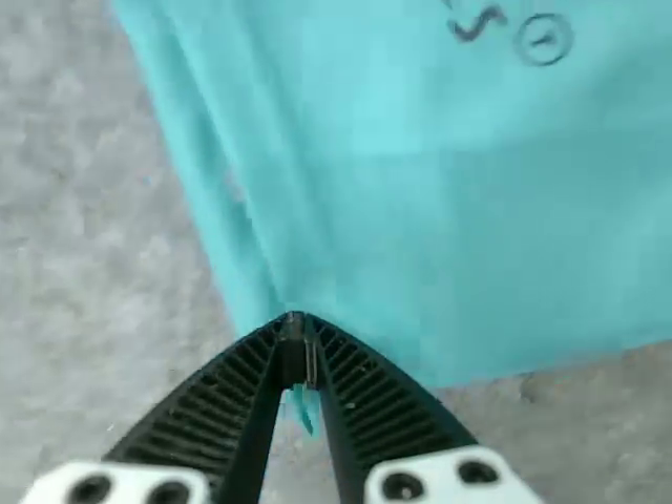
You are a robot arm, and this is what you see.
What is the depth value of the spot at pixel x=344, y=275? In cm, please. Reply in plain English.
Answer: Relative to the camera, the spot at pixel x=344, y=275 sits at a depth of 13.1 centimeters.
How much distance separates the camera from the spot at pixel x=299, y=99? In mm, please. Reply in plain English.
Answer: The estimated depth of the spot at pixel x=299, y=99 from the camera is 118 millimeters.
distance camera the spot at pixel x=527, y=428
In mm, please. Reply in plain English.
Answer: In this image, the depth of the spot at pixel x=527, y=428 is roughly 145 millimeters.
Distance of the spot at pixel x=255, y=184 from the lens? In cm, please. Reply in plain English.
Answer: The spot at pixel x=255, y=184 lies at roughly 12.5 centimeters from the camera.
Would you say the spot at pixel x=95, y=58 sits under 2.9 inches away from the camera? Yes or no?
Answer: no
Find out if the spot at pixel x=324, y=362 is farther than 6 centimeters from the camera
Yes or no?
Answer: yes
